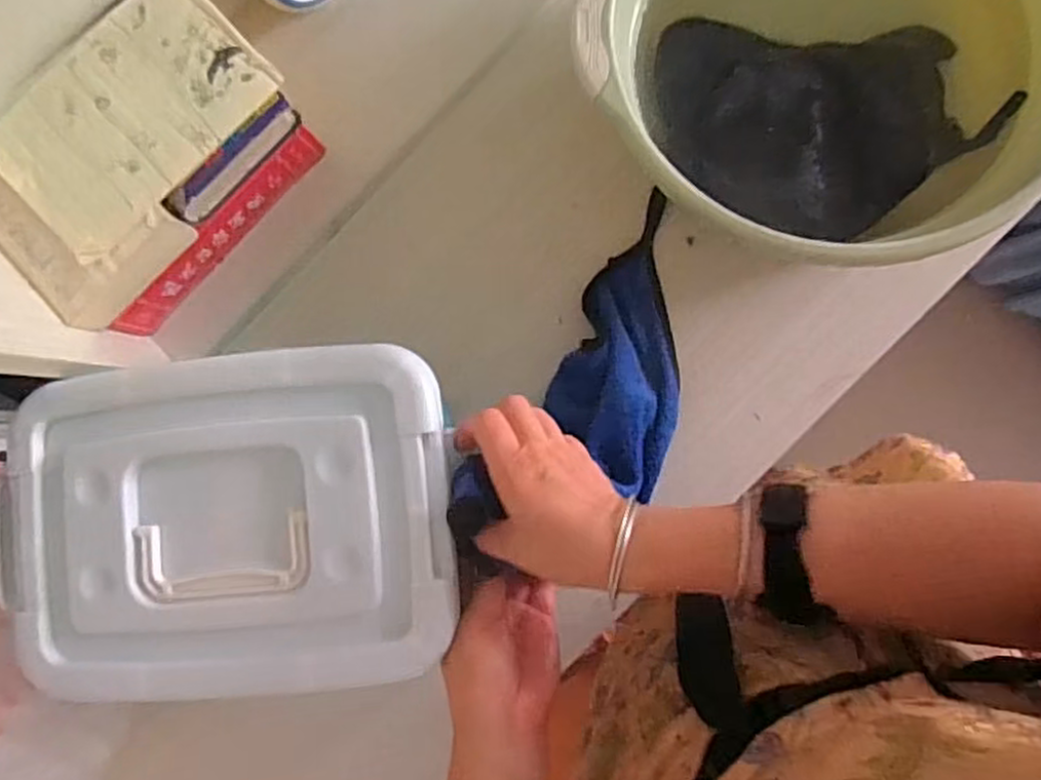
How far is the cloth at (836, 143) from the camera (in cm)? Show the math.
Opposite edges: (648, 89), (1025, 101)
True span ≈ 26.9 cm
Span in pixels = √((1025 − 648)² + (101 − 89)²) = 377 px
Focal length ≈ 730 px
Depth = focal length × true span ÷ span in pixels = 730 × 26.9 ÷ 377 = 52.1 cm
